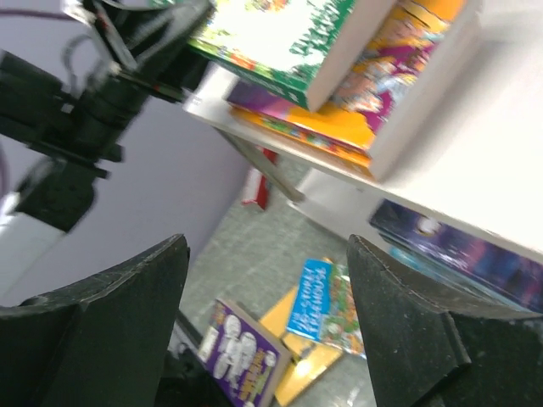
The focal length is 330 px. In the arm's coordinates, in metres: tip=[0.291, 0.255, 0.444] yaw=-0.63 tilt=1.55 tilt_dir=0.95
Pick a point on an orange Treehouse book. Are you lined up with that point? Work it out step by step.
Orange Treehouse book: at (348, 123)
Spot straight below the gripper: (347, 301)
Gap right in the image: about 0.034 m
Gap up in the image: about 0.103 m
Image right, in the arm's axes = (cos(yaw), sin(yaw)) = (cos(-0.63), sin(-0.63)) = (0.808, -0.589)
Image up, in the arm's axes = (-sin(yaw), cos(yaw)) = (0.589, 0.808)
Move = gap right * image right + gap up * image up = 0.034 * (0.808, -0.589) + 0.103 * (0.589, 0.808) = (0.088, 0.063) m
New position = tip + move = (0.291, 0.255) + (0.088, 0.063) = (0.379, 0.318) m
Distance to move = sqrt(0.088^2 + 0.063^2) = 0.108 m
Lined up (within 0.02 m)? 0.108 >= 0.02, so no
